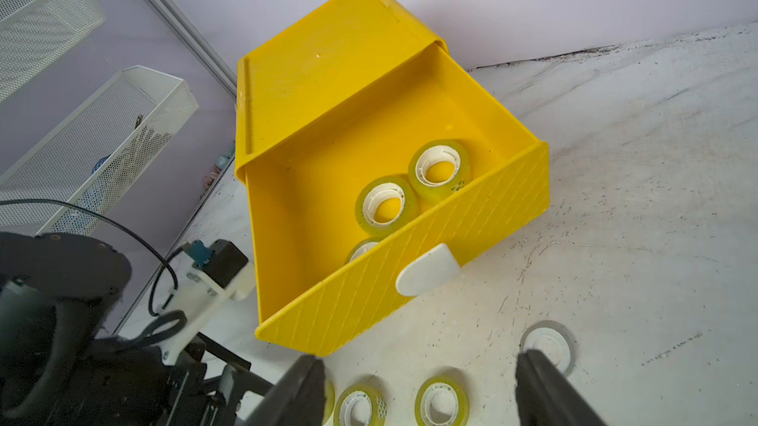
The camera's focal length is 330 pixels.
Describe the move, relative to the hand, that would put the fingertips at the yellow roll @ (x=440, y=423). (in mm) No need to be exact. Positive means left and down and forward.
Answer: -20, +231, +114
